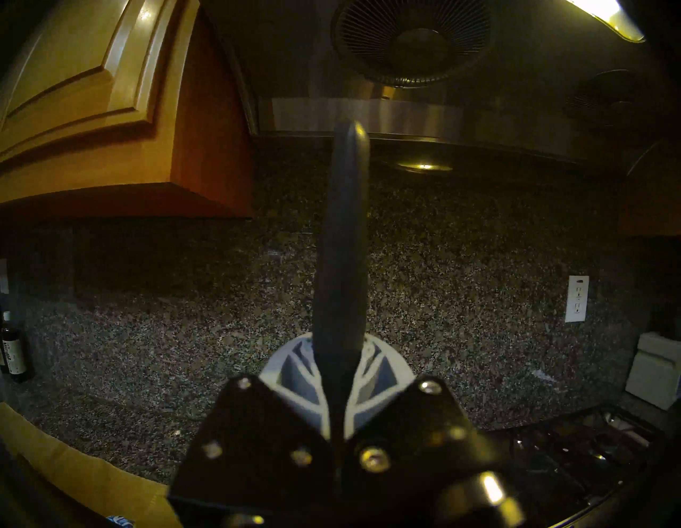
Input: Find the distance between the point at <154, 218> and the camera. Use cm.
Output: 51.4
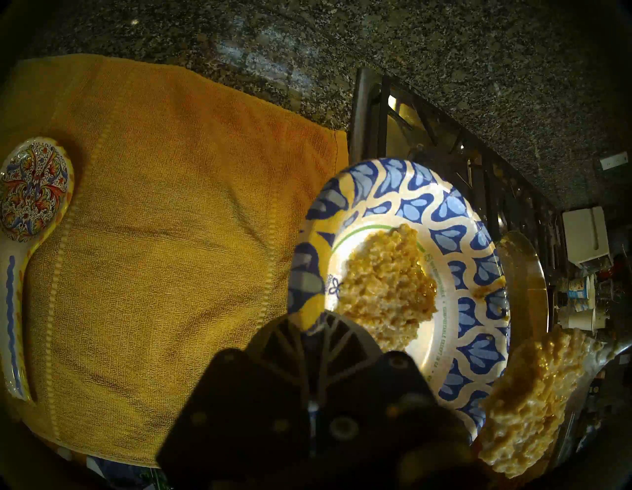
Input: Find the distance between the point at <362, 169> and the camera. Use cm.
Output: 14.2
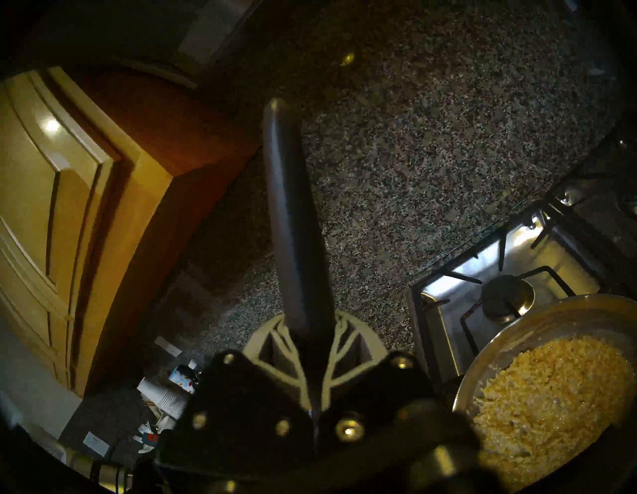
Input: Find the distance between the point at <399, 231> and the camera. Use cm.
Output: 53.0
